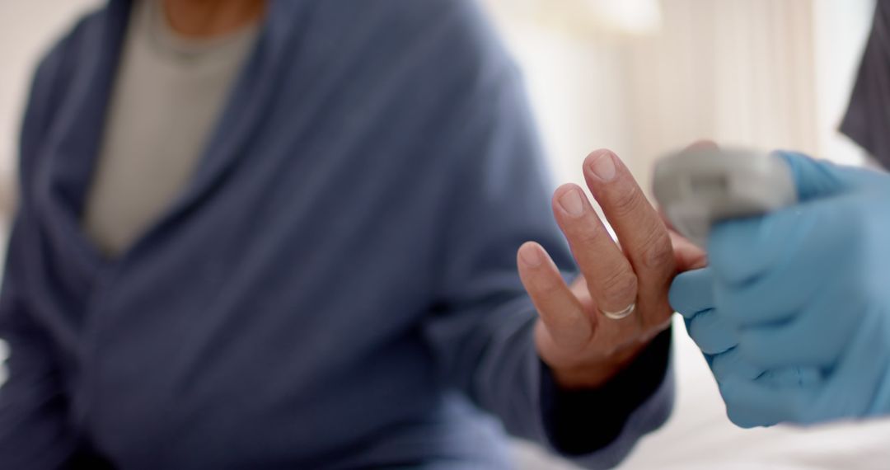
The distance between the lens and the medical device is 379 mm.
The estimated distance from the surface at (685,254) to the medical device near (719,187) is 130 mm.
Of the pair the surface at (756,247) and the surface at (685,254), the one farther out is the surface at (685,254).
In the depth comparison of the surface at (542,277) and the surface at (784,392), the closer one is the surface at (784,392).
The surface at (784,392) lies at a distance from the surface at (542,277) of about 143 mm.
